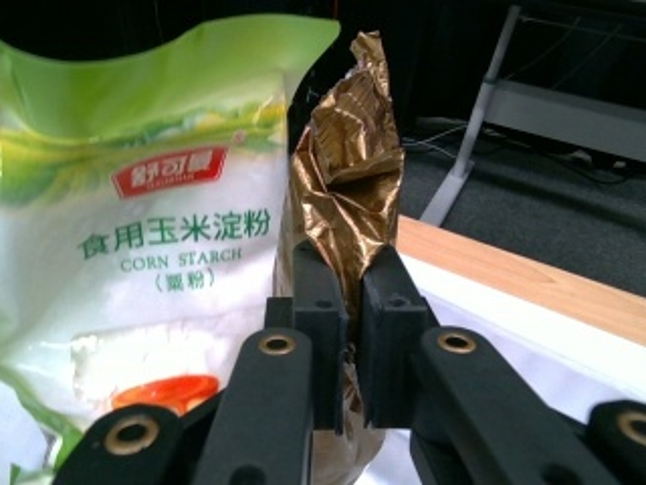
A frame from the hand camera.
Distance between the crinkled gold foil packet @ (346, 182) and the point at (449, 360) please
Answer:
The segment joining the crinkled gold foil packet @ (346, 182) and the point at (449, 360) has a length of 5.1 centimeters.
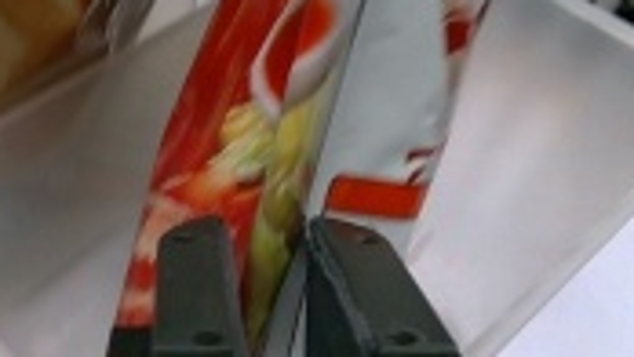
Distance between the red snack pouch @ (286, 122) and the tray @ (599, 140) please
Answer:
The segment joining the red snack pouch @ (286, 122) and the tray @ (599, 140) has a length of 11.5 centimeters.
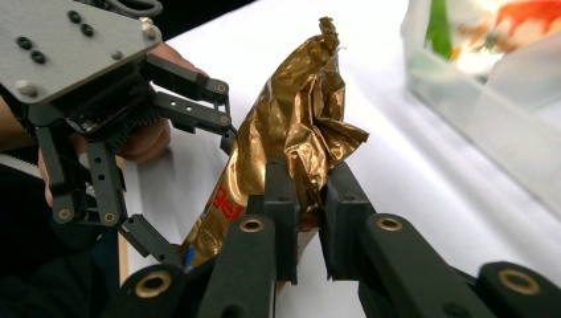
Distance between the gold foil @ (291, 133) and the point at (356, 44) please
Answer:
The segment joining the gold foil @ (291, 133) and the point at (356, 44) has a length of 24.4 centimeters.
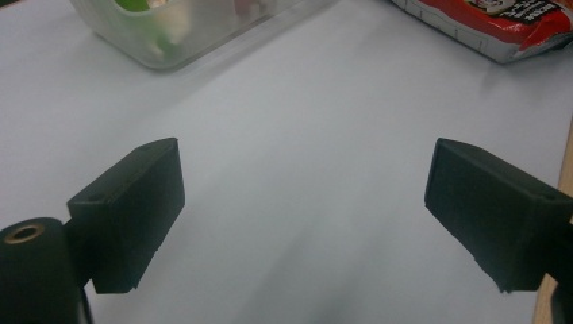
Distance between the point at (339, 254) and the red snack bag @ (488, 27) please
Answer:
The segment joining the point at (339, 254) and the red snack bag @ (488, 27) has a length of 20.6 centimeters.
